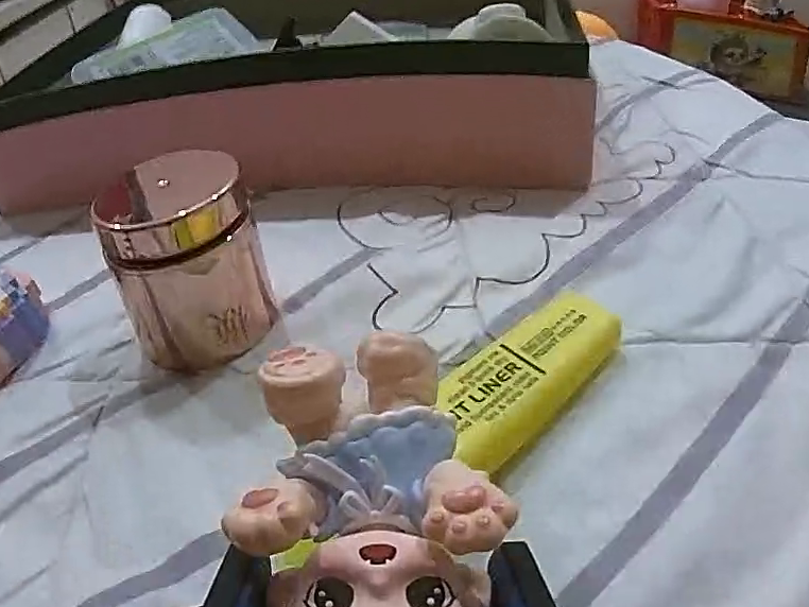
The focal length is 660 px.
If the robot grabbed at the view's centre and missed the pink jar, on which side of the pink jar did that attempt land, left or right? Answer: right
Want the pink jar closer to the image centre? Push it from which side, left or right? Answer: left
